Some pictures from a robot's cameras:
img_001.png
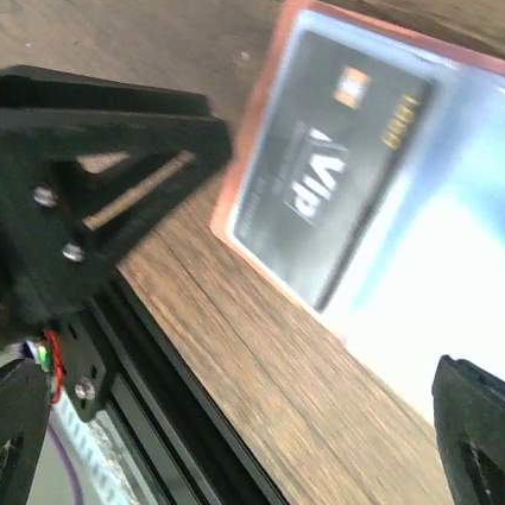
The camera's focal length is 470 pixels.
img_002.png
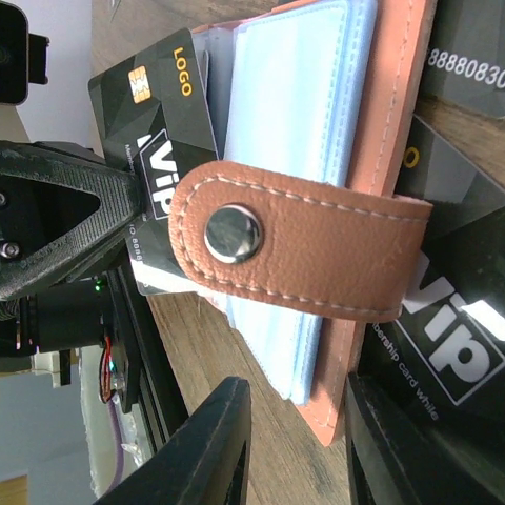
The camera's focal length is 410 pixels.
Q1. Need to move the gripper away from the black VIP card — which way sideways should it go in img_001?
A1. Left.

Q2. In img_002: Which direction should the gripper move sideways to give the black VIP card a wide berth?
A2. Left.

